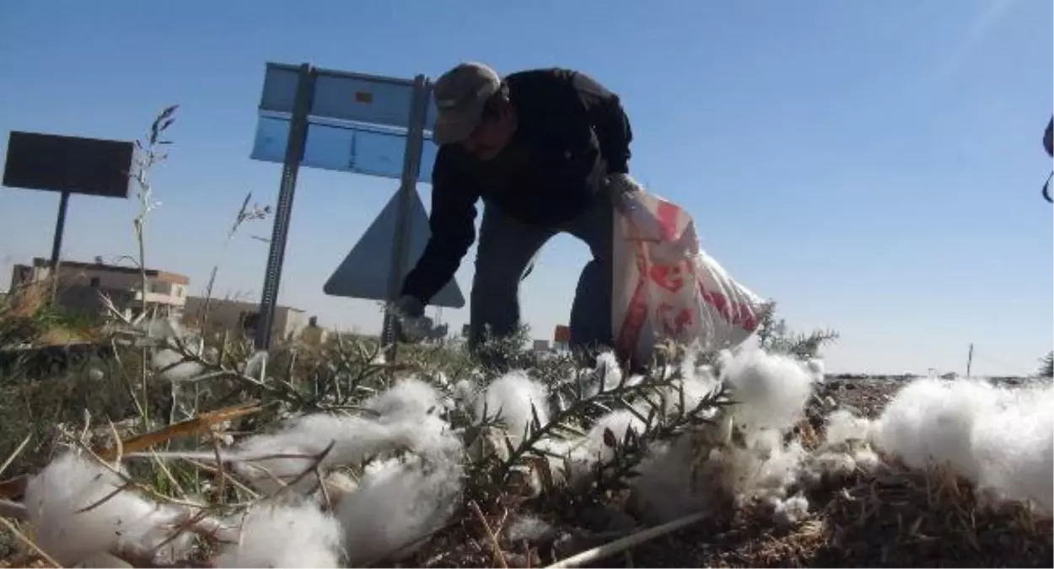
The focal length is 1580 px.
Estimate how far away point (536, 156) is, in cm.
492.5
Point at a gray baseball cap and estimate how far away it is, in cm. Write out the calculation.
Position in the image: (462, 100)
Edge pixels: (438, 143), (481, 63)
Span in pixels = sqrt((481 - 438)**2 + (143 - 63)**2) = 91 px
Physical span ~ 27.4 cm
Depth = focal length * physical span / span in pixels = 1580 * 27.4 / 91 = 475.7 cm
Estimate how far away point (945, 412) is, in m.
2.835
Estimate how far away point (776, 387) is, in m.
2.875
